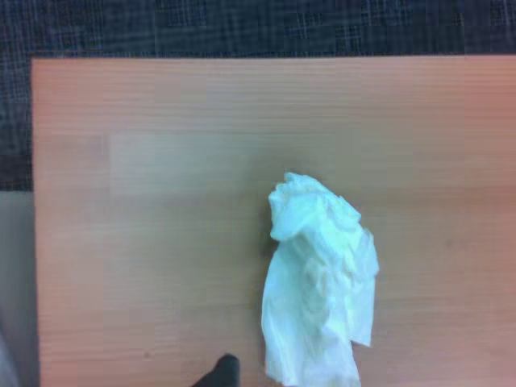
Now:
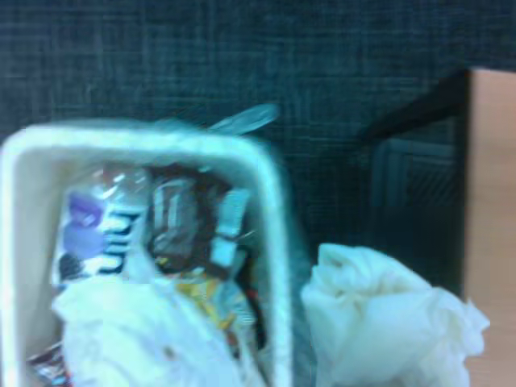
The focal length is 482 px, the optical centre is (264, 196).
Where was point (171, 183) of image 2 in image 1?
out of view
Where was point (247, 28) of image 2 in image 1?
out of view
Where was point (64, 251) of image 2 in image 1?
out of view
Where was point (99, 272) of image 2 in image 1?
out of view
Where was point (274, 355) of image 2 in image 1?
out of view
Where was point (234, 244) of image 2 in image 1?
out of view
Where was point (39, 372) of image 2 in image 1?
out of view
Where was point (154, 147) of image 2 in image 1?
out of view
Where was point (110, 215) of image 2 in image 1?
out of view
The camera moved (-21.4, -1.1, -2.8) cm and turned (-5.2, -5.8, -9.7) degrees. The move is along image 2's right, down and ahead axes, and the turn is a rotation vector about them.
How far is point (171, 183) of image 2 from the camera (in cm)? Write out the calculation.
Match in image 1: out of view, so can't triangulate
Depth by eye ≈ 40.4 cm
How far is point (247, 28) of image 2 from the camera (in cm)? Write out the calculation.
Match in image 1: out of view, so can't triangulate
Depth by eye ≈ 48.6 cm
